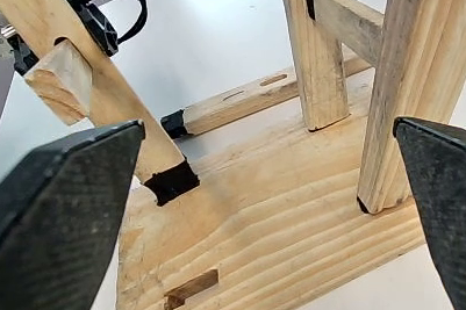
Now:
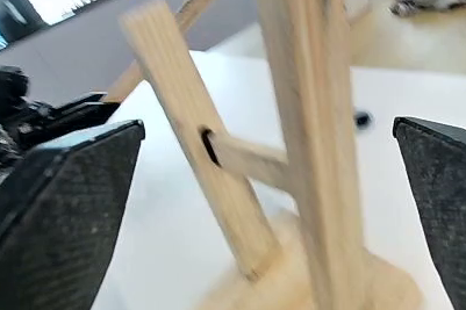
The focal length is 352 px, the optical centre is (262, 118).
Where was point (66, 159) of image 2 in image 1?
on the gripper
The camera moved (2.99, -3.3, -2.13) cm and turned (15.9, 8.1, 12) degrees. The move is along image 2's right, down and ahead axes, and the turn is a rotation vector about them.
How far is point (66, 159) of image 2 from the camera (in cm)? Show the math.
In image 1: it moves with the camera, so can't triangulate
Estimated depth ≈ 6.7 cm
